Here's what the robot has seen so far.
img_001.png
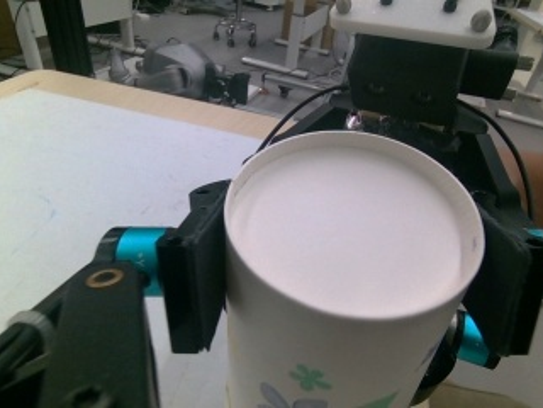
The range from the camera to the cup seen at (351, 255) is 8.0 centimeters.
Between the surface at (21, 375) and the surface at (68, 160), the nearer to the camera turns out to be the surface at (21, 375).
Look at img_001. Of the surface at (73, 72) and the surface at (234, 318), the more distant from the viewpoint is the surface at (73, 72).
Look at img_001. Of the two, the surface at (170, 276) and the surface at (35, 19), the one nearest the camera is the surface at (170, 276).
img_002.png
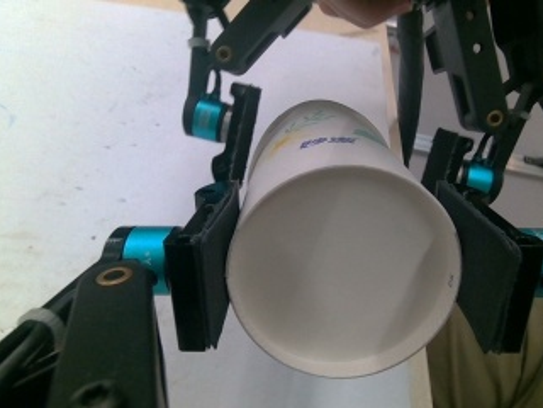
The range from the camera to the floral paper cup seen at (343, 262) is 8.2 centimeters.
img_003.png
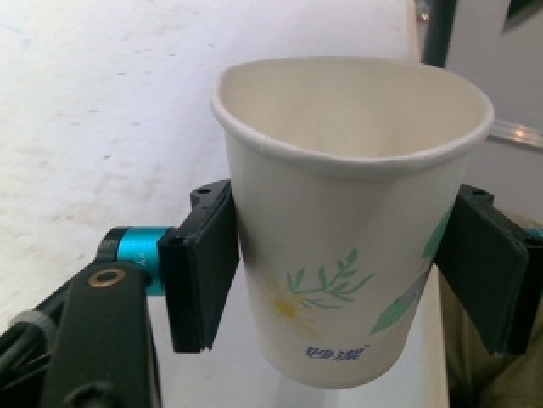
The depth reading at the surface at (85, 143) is 24.4 centimeters.
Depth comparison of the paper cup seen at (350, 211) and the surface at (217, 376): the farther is the surface at (217, 376).
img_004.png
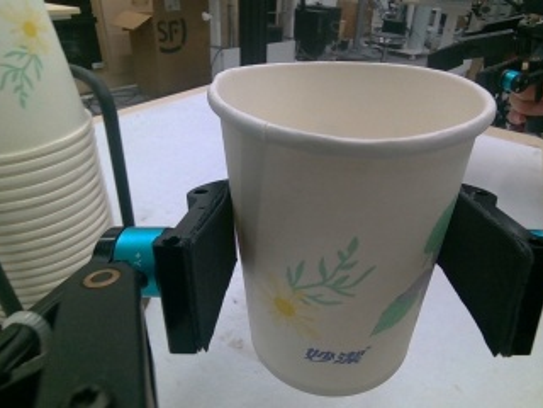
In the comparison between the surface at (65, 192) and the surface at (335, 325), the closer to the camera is the surface at (335, 325).
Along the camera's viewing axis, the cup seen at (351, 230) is 7.0 centimeters out.
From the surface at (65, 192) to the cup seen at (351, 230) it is 15.1 centimeters.
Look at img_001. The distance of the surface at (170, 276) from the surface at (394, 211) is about 5.4 centimeters.
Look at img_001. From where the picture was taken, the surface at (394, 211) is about 8.8 centimeters away.
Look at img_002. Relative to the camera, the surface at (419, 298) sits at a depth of 8.2 centimeters.
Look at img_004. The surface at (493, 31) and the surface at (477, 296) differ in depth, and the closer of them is the surface at (477, 296).
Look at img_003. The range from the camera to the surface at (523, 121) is 129.9 centimeters.
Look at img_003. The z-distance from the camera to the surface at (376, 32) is 33.5 centimeters.
